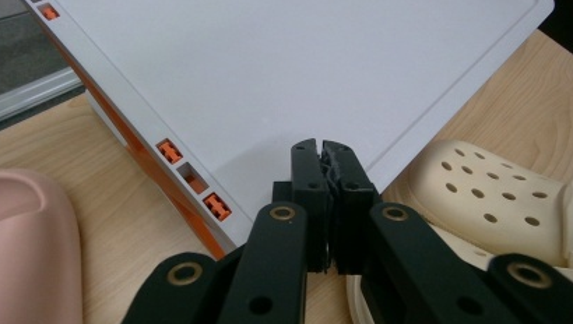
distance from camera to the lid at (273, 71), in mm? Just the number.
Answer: 128
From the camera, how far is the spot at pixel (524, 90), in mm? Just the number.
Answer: 399
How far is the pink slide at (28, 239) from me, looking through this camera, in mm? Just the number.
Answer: 197
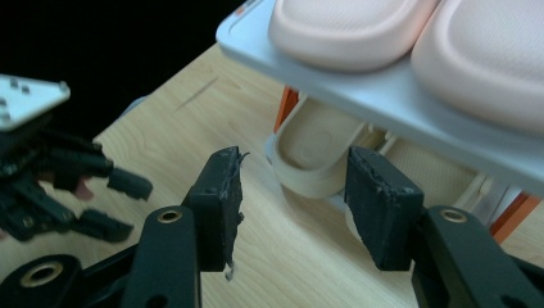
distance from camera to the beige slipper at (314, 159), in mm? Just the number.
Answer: 283
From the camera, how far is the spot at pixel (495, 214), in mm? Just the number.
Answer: 248
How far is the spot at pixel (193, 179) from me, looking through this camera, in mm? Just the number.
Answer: 351
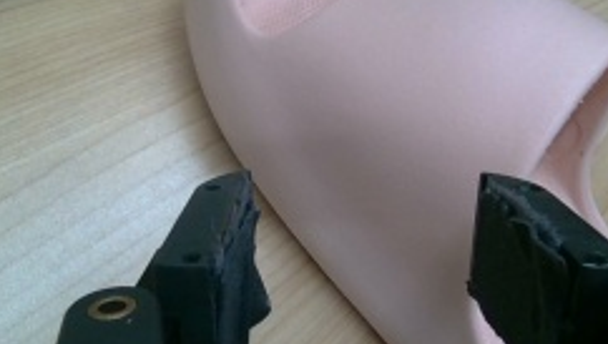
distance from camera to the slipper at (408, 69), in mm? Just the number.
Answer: 146
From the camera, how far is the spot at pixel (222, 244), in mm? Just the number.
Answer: 81
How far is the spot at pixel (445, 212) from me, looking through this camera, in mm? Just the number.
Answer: 141
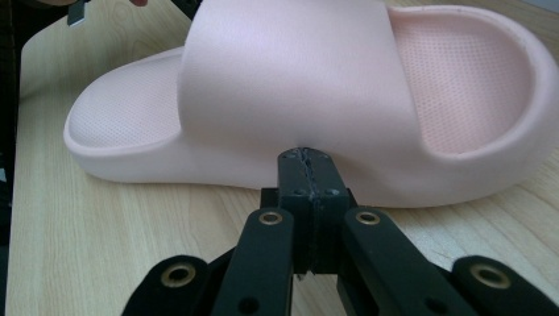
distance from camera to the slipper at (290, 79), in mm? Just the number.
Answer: 102
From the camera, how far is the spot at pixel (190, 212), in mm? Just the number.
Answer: 157
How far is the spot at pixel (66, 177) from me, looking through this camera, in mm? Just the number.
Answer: 200
